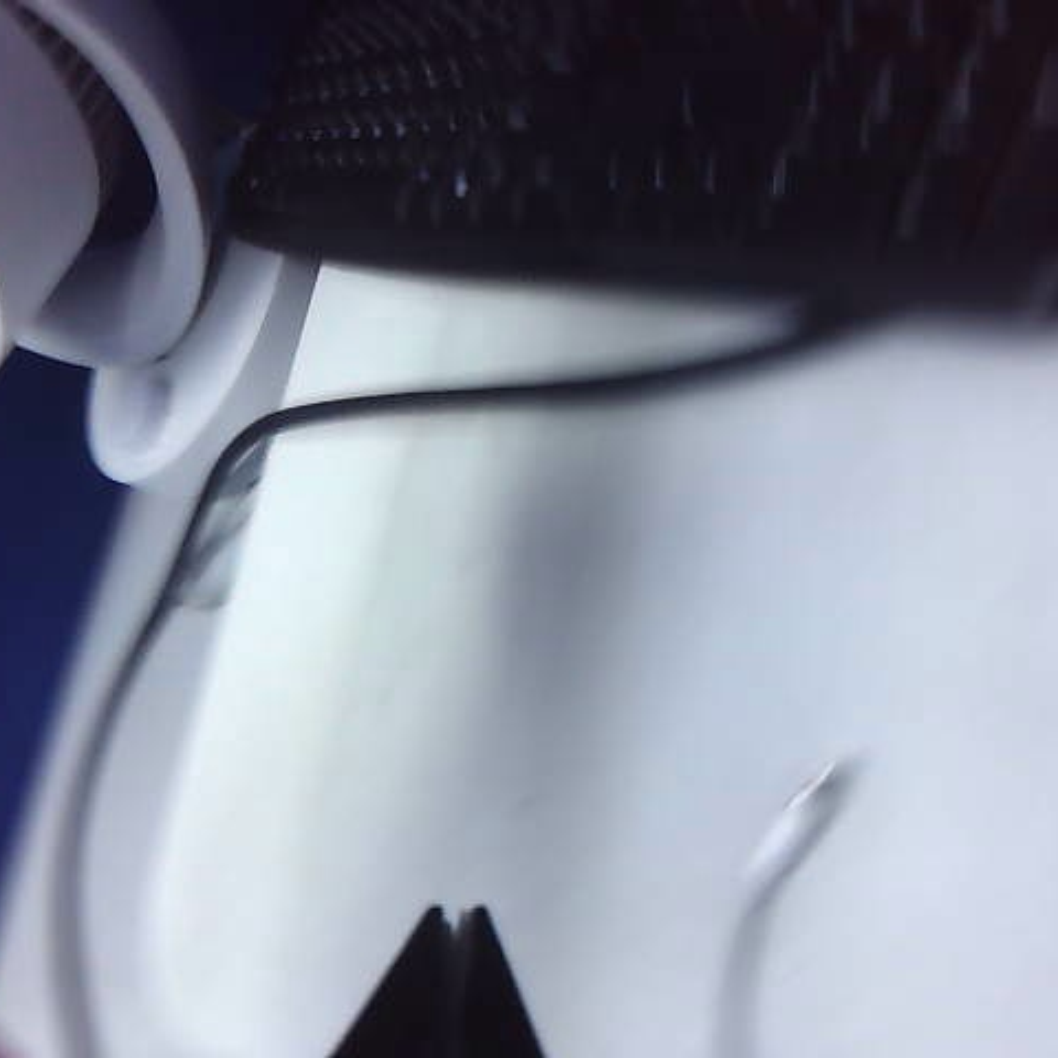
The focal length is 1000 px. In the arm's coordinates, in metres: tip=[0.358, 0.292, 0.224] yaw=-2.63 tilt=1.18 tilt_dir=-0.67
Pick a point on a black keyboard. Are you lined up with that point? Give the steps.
Black keyboard: at (968, 153)
Going straight down, the gripper lands at: (997, 986)
Offset right in the picture ≈ 0.037 m, ignoring height (the point only appears left of the landing spot because of the viewpoint)
Offset up in the picture ≈ 0.144 m
Picture right, in the arm's axes = (cos(yaw), sin(yaw)) = (cos(-2.63), sin(-2.63)) = (-0.872, -0.490)
Picture up, in the arm's axes = (-sin(yaw), cos(yaw)) = (0.490, -0.872)
Move = offset right × picture right + offset up × picture up = 0.037 × (-0.872, -0.490) + 0.144 × (0.490, -0.872) = (0.038, -0.144) m
Goal = tip + move = (0.358, 0.292) + (0.038, -0.144) = (0.396, 0.148) m
Distance to move = √(0.038² + (-0.144)²) = 0.149 m
Lined up (within 0.02 m)? 0.149 ≥ 0.02, so no
